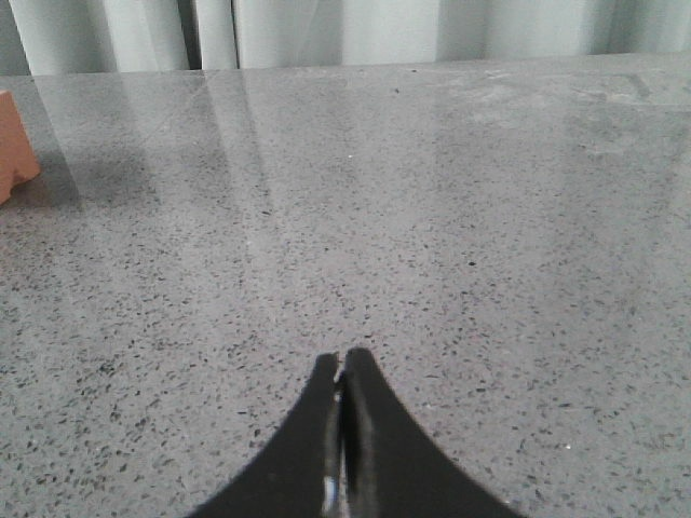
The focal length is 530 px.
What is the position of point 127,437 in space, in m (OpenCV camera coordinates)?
(-0.074, 0.066, 0.186)

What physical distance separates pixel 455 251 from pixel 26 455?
0.202 metres

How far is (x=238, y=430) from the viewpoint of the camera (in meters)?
0.186

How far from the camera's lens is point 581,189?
32.9 centimetres

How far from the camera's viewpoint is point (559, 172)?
1.155ft

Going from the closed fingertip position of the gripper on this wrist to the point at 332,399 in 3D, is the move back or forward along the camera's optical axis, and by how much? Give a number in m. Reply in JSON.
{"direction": "back", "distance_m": 0.026}

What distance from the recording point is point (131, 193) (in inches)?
13.93

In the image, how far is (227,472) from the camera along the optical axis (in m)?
0.173

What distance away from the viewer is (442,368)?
20.6 cm

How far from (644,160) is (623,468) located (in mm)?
259

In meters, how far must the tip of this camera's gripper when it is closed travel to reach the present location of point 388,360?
0.097

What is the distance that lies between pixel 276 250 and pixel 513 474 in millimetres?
162

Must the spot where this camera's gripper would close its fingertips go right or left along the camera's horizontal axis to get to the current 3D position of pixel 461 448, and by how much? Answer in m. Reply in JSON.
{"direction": "right", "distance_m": 0.036}

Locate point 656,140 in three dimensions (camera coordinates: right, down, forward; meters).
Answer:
(0.227, -0.076, 0.387)

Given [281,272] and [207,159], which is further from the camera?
[207,159]

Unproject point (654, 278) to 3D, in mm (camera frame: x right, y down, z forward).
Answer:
(145, 15, 248)

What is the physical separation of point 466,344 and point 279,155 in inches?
9.20

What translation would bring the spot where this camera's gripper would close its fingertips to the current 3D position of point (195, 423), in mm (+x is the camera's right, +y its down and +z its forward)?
(-55, 31, 73)

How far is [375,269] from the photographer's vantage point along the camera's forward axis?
0.266m

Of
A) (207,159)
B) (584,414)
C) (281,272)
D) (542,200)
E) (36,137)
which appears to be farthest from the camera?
(36,137)

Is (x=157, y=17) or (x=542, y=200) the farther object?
(x=157, y=17)

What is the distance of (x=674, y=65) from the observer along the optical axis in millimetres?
557

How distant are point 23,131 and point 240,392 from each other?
28.0 centimetres

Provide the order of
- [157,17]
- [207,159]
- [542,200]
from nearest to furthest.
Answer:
[542,200]
[207,159]
[157,17]

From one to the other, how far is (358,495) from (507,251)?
0.686 ft

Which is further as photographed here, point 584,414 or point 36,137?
point 36,137

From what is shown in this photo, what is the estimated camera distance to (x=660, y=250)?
10.54 inches
